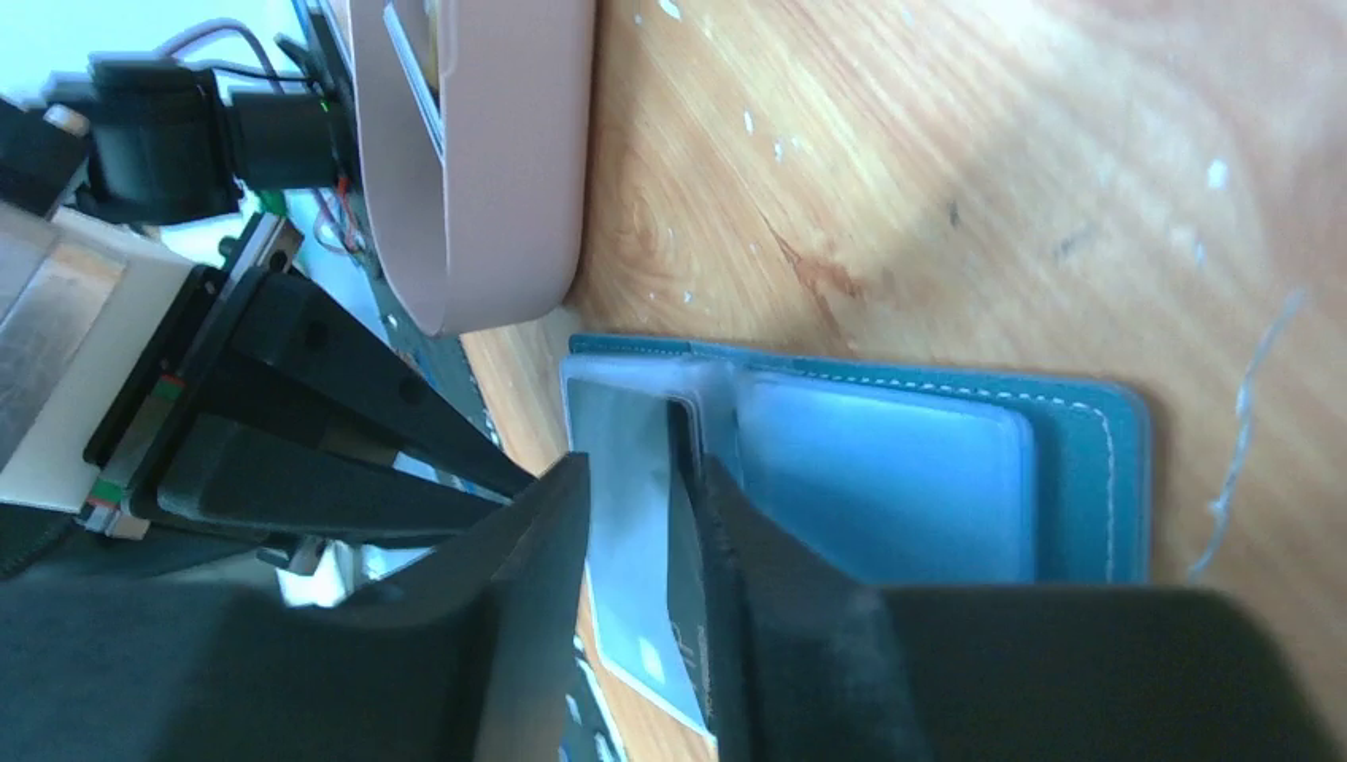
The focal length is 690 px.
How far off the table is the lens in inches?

3.8

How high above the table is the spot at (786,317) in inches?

0.0

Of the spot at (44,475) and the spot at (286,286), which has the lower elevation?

spot at (286,286)

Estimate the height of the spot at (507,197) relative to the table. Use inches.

1.1

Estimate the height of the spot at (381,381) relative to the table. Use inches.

2.6

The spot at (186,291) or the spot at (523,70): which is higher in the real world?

spot at (186,291)

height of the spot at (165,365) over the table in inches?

4.3

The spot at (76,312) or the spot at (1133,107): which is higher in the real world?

spot at (76,312)

